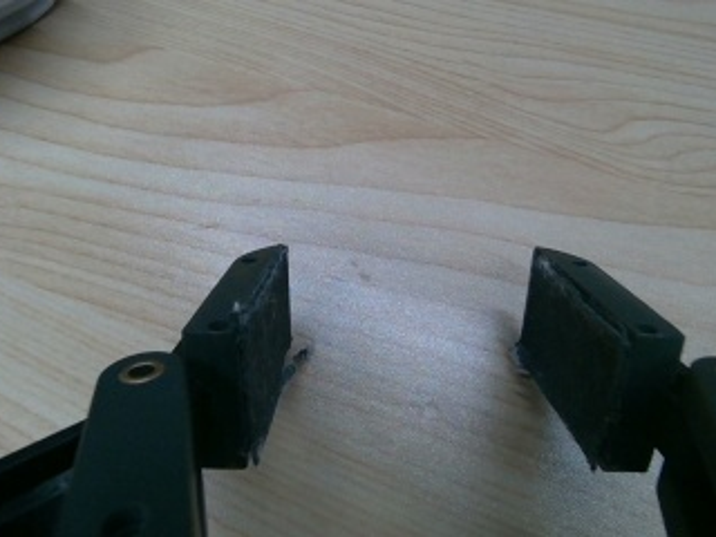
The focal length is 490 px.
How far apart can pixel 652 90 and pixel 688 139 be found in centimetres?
2.1

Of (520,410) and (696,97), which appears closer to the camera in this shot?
(520,410)

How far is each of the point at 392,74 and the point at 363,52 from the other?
0.014 metres

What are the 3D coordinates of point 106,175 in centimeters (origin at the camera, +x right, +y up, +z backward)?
(-6.8, 2.5, -13.2)

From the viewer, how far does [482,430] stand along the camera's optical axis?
97 mm

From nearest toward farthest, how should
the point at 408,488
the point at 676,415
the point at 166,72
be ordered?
the point at 676,415 → the point at 408,488 → the point at 166,72

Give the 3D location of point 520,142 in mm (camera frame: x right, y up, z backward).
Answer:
(46, 36, -135)

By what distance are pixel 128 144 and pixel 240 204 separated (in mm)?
41

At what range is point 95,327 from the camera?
4.31 inches

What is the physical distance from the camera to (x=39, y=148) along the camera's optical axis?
137 millimetres

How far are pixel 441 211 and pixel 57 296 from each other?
0.094 meters

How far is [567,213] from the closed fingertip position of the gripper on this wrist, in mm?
48

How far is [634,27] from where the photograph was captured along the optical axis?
16.1 cm

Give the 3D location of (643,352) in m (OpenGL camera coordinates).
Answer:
(0.039, -0.011, -0.065)

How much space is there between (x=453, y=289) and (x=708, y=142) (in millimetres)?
90

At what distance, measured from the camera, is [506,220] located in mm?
122

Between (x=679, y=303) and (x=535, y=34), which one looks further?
(x=535, y=34)

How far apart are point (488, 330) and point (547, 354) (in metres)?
0.024

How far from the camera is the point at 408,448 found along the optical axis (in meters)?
0.095

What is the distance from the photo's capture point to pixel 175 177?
5.16 inches

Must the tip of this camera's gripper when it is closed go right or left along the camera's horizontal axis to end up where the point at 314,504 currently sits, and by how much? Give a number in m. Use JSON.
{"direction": "left", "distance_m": 0.019}

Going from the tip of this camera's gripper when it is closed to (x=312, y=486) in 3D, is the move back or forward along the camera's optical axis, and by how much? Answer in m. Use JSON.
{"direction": "back", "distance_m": 0.020}

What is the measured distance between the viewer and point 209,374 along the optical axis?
6.6 centimetres

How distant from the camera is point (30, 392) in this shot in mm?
102

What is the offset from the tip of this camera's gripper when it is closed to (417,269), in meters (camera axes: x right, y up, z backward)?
(0.003, 0.006, -0.003)

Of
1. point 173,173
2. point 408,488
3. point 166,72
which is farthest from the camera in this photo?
point 166,72

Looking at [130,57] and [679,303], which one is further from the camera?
[130,57]
